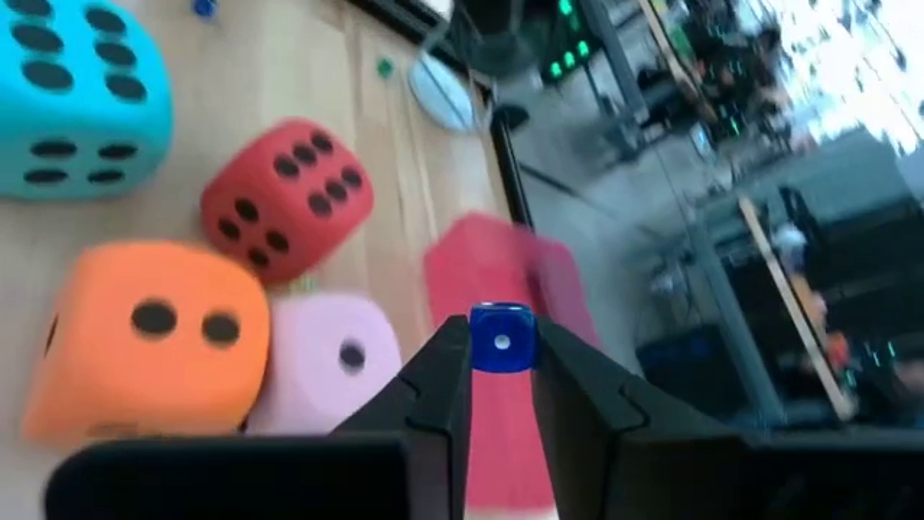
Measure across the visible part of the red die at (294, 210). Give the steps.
Physical size ≈ 7.7 cm
Edges: (238, 154), (333, 249)
Apparent size = √((333 - 238)² + (249 - 154)²) = 134 px
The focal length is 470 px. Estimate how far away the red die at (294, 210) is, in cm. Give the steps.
Depth = focal length × physical size / apparent size = 470 × 7.7 / 134 = 27.0 cm
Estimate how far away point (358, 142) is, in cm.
45.7
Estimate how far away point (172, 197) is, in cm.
30.3
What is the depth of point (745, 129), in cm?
368.0
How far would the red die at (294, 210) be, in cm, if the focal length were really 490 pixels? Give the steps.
Depth = focal length × physical size / apparent size = 490 × 7.7 / 134 = 28.2 cm
